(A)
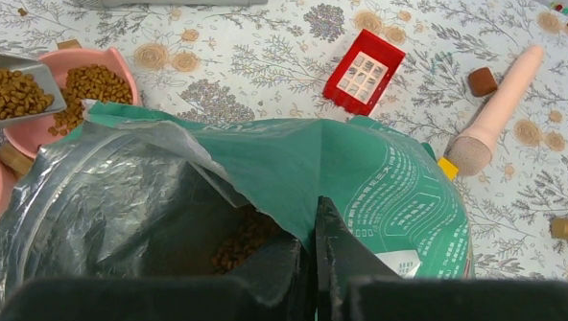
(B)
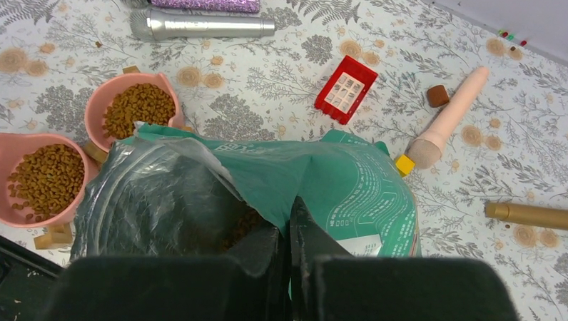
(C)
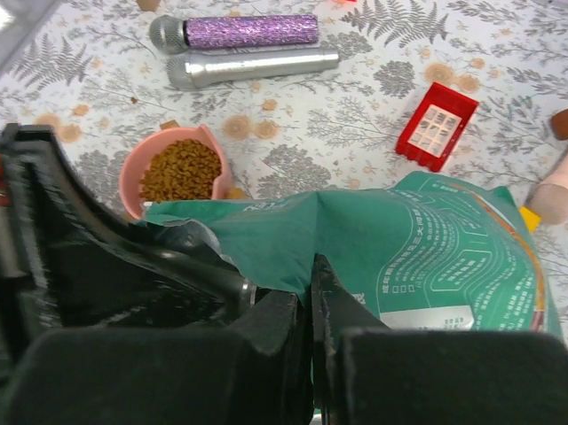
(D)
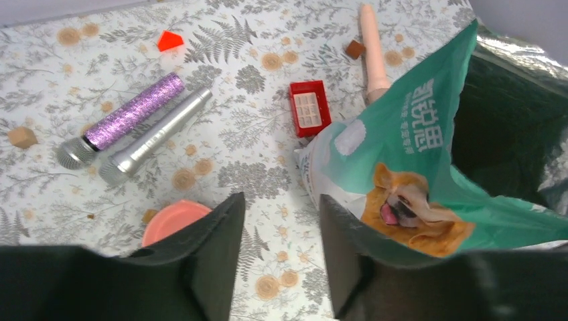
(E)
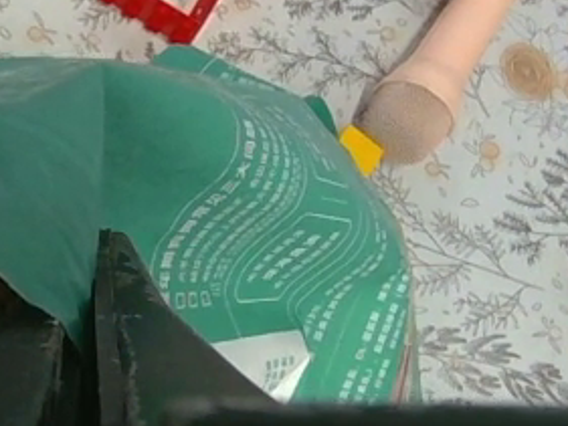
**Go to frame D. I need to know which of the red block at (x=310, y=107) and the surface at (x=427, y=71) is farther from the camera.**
The red block at (x=310, y=107).

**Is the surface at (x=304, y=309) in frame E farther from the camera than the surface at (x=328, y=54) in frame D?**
No.

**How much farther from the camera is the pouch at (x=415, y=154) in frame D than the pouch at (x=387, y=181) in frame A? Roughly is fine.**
0.07 meters.

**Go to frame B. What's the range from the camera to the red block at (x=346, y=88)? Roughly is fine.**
0.53 meters.

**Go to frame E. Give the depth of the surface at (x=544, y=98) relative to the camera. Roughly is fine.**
0.60 meters.

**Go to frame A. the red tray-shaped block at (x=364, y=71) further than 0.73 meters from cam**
No.

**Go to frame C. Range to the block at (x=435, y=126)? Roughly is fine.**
0.49 meters.

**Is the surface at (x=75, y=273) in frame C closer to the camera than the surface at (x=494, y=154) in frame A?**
Yes.

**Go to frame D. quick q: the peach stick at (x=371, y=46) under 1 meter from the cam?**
Yes.

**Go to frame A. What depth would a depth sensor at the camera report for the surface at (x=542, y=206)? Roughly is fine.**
0.50 meters.

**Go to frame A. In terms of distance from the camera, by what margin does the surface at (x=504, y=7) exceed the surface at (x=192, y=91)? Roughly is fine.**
0.09 meters.

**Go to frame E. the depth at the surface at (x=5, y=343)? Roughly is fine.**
0.09 meters.

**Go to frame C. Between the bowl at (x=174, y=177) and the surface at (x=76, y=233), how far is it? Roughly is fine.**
0.32 meters.

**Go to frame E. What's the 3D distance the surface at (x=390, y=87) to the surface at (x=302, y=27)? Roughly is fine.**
0.07 meters.

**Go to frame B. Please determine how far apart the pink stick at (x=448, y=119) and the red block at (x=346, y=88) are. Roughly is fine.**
0.18 meters.

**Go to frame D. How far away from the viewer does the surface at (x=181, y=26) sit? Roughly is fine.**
0.58 meters.

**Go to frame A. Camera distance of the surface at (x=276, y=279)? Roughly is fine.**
0.08 meters.

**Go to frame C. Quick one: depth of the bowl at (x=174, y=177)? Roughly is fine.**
0.46 meters.

